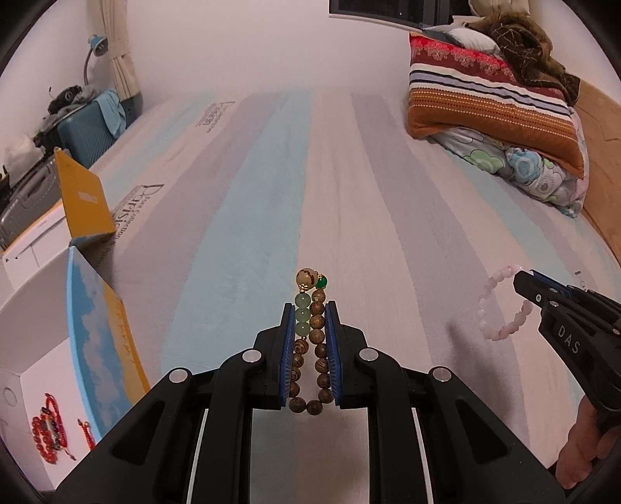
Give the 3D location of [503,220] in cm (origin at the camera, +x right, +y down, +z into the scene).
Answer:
(44.6, -8.1, 40.6)

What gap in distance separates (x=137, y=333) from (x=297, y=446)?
0.23 metres

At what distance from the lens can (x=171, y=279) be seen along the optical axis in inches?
11.22

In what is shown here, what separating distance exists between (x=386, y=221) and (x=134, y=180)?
0.61m

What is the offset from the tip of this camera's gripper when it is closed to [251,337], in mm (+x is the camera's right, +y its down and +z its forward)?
(-61, 53, 110)

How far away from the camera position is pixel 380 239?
345 mm

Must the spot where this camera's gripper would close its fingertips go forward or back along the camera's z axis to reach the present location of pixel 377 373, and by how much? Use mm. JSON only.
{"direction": "back", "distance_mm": 65}

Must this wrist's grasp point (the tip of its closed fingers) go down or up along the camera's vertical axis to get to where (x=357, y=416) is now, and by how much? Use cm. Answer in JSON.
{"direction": "down", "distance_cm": 11.9}

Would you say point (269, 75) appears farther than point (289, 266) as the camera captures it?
Yes

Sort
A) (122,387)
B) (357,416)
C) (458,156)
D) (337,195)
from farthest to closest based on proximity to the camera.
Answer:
(458,156) > (337,195) > (357,416) > (122,387)

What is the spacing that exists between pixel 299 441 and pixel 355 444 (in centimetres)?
5.2

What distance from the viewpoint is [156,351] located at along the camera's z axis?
0.714 ft

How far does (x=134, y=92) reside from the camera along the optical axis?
717 mm

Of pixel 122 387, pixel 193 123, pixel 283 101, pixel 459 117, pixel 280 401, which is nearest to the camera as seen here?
pixel 280 401

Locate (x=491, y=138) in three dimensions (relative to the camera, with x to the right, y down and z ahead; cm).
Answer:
(57.6, -36.9, 51.9)

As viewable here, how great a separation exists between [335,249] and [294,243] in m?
0.06

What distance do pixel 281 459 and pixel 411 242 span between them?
0.33m

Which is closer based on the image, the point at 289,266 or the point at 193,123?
the point at 289,266

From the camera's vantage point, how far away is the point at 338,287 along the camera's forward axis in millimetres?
286

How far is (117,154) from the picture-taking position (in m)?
0.59

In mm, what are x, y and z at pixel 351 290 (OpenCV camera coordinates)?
(52, 43, 283)

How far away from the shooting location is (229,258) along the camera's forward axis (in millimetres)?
314

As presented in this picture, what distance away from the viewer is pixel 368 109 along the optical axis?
767 millimetres

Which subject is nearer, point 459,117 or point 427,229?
point 427,229

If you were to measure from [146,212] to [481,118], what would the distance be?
0.90 meters

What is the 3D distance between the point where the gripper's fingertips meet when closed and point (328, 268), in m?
0.18

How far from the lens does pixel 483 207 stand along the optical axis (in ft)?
1.43
